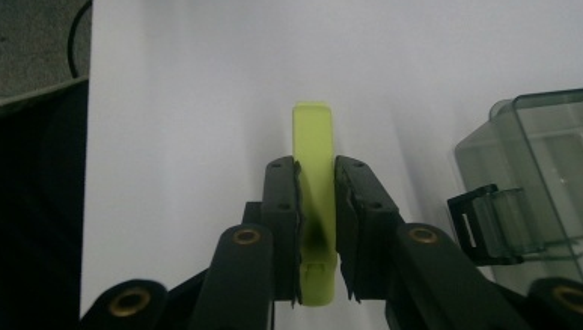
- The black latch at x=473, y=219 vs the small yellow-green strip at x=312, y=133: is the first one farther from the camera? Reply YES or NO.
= YES
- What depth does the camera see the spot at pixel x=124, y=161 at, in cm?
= 13.8
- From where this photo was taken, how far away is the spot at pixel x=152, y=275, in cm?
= 12.5
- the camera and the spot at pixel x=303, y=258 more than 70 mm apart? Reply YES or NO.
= YES
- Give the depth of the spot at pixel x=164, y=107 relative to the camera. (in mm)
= 146
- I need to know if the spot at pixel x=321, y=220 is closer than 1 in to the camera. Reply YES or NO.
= NO
